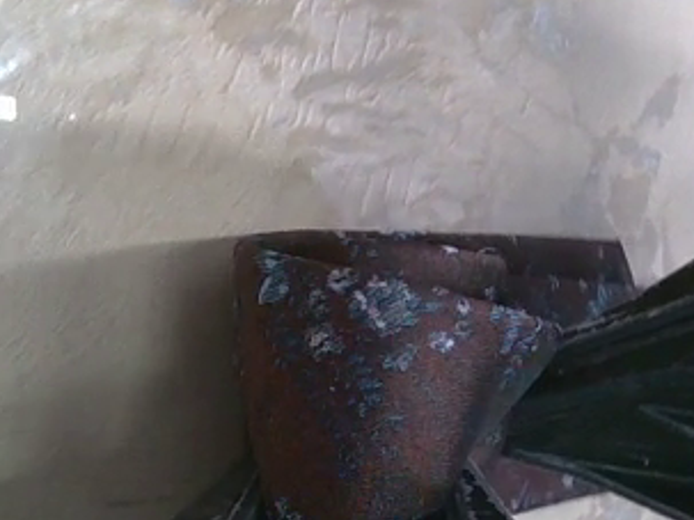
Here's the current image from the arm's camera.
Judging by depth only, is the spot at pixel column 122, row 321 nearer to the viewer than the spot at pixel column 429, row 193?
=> Yes.
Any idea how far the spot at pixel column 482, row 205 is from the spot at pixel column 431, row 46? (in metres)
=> 0.04
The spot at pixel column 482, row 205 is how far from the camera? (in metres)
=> 0.23
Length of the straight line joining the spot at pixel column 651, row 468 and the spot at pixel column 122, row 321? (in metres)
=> 0.11
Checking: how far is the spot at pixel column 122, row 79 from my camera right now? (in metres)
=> 0.15
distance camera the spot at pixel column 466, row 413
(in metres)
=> 0.12
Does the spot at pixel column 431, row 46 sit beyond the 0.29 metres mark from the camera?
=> No.
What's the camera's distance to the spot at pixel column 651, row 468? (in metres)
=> 0.18
